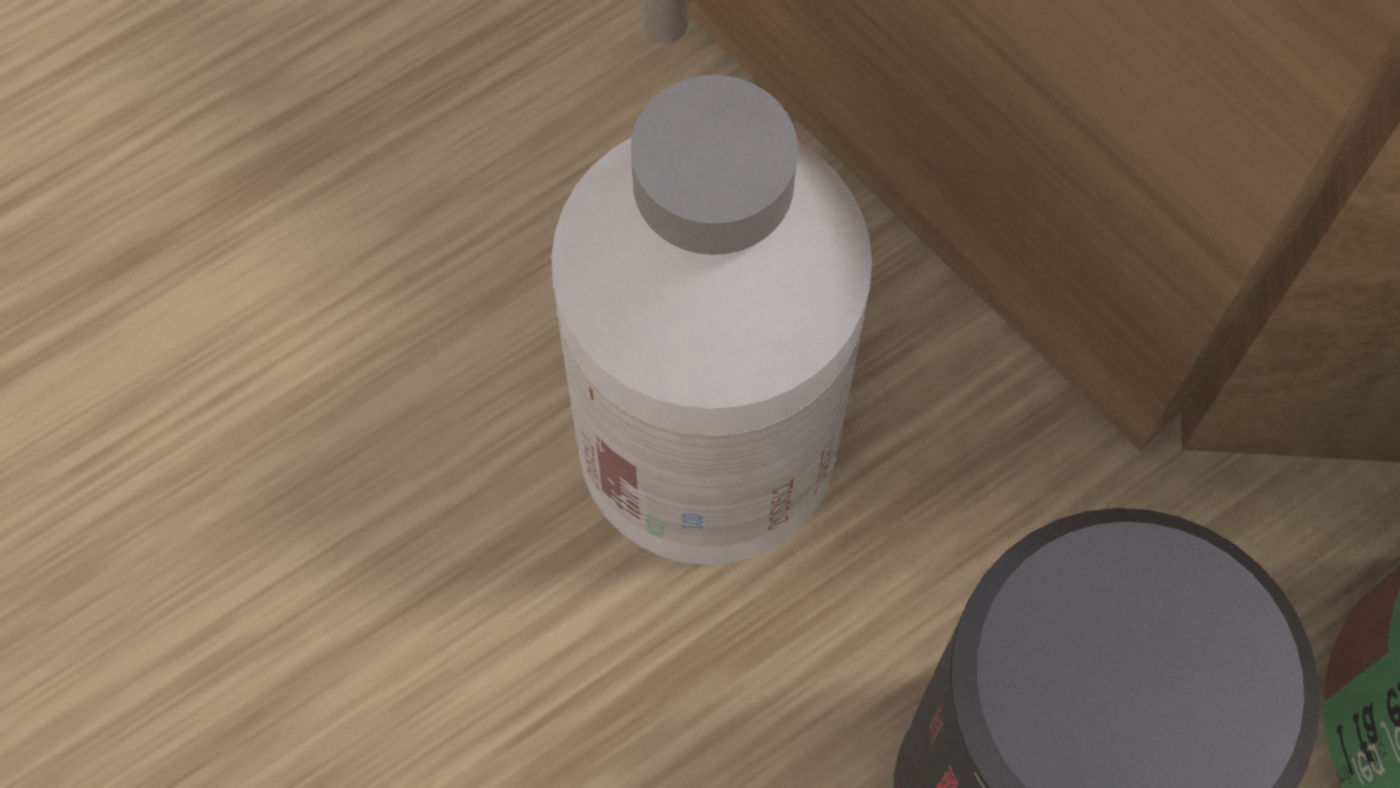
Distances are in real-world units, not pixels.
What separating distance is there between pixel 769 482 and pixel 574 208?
8.0cm

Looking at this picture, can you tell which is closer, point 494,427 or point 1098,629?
point 1098,629

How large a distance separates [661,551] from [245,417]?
11.1cm

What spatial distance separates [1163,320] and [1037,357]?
0.231 feet

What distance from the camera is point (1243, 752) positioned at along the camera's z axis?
35.6 centimetres

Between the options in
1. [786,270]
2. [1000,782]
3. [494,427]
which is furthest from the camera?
[494,427]

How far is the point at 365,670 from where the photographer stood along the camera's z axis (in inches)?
19.09

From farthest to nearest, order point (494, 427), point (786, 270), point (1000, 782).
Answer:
point (494, 427)
point (786, 270)
point (1000, 782)

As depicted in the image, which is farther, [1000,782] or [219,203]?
[219,203]

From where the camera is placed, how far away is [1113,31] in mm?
385

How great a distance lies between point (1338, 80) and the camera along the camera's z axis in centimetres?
34.0

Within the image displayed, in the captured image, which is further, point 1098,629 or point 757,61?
point 757,61

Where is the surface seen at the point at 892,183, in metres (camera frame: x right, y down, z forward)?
(0.049, -0.053, 0.514)

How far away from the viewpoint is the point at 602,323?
1.293 ft

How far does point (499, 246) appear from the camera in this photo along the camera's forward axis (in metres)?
0.53

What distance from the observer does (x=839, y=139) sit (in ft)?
1.71

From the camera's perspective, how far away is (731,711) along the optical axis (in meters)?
0.48

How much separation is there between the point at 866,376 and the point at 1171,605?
0.16m

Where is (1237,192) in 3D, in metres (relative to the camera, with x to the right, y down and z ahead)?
(0.103, -0.039, 0.388)

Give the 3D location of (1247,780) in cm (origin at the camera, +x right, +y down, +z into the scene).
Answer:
(9.5, 6.7, 35.4)

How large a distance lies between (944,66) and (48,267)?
0.778 feet

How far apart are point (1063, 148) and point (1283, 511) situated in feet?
0.41

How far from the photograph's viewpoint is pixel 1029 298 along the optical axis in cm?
49.5
